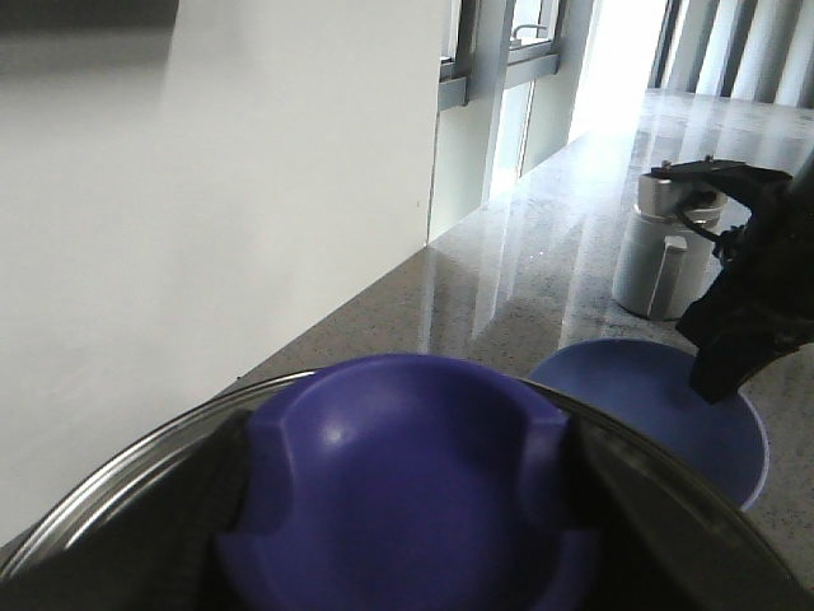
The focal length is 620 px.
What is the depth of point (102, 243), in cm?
36.5
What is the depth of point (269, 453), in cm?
10.1
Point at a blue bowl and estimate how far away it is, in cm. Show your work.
Pixel: (405, 477)
Edge pixels: (249, 483), (561, 483)
Span in pixels = 561 - 249 = 312 px
Physical span ≈ 5.0 cm
Distance from the camera = focal length × physical span / span in pixels = 620 × 5.0 / 312 = 9.9 cm
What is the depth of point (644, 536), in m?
0.08
